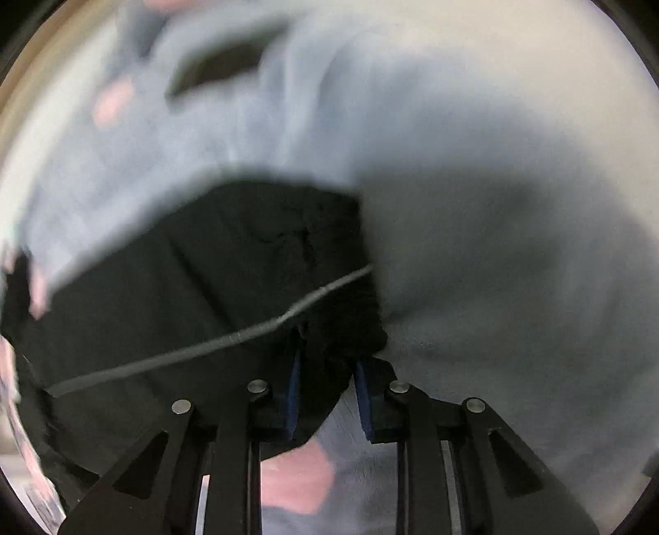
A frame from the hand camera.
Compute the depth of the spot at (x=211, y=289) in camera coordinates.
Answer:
15.1 cm
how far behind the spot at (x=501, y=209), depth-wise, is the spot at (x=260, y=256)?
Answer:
4.1 cm
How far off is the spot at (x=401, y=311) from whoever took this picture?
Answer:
12.0 cm
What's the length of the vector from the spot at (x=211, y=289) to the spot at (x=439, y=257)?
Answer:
13.5 cm
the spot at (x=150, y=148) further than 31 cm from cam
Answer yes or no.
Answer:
no
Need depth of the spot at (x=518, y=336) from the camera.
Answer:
10.2 cm
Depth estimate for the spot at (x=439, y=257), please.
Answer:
11.6 cm
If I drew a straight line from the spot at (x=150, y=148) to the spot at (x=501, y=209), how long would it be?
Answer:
29.7 cm
